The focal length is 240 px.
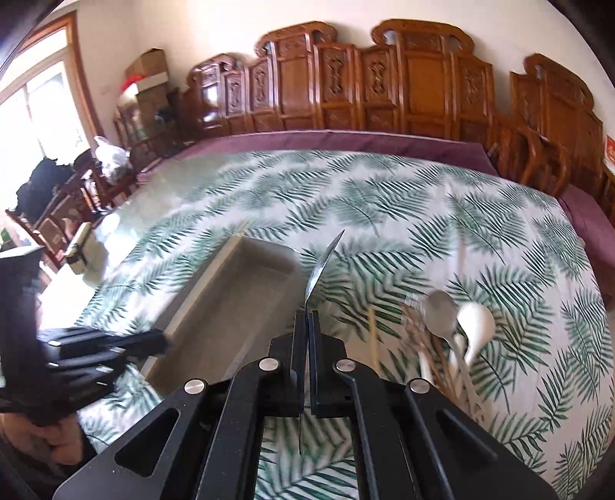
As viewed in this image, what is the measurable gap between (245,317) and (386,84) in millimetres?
1205

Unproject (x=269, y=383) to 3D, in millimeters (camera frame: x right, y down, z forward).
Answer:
(-13, 43, 74)

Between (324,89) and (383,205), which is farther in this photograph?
(324,89)

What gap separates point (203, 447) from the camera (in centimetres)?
5.2

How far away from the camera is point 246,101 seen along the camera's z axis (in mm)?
1254

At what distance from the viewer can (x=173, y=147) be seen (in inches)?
58.57

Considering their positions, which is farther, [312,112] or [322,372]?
[312,112]

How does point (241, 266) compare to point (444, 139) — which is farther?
point (444, 139)

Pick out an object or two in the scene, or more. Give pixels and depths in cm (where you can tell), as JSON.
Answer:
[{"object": "metal spoon", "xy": [321, 265]}, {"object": "tray", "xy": [215, 308], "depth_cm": 29.0}]

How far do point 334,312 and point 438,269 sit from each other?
150mm

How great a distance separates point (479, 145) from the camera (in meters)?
0.79

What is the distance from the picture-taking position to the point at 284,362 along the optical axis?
0.276ft

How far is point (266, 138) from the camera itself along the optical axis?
117.7cm

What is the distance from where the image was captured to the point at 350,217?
1.242ft

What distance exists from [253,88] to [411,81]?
36.97 inches

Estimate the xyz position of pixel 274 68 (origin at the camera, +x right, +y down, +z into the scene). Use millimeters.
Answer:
(-190, -1137, 1058)

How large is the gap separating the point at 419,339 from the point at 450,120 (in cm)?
112.1

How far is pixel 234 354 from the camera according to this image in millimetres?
242
